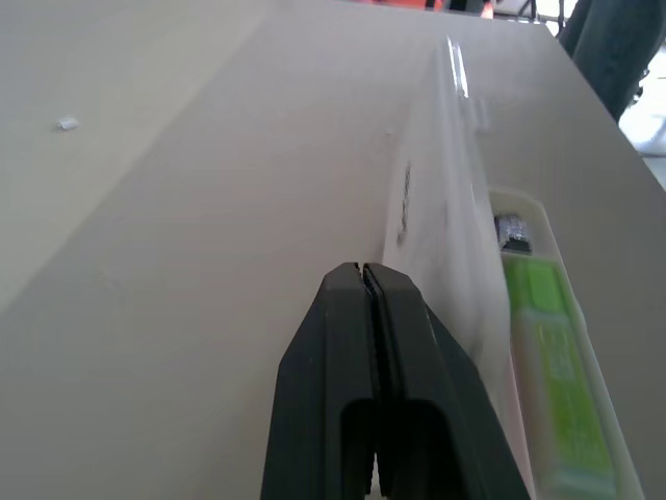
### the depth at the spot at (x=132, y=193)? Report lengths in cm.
25.8 cm

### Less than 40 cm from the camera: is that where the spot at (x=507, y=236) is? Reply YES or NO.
YES

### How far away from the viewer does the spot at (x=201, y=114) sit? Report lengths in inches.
13.2 in

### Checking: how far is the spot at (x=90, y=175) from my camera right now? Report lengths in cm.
26.7 cm

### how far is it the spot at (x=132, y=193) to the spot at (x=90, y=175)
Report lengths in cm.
3.7 cm

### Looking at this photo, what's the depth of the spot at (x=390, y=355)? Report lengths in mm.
64 mm

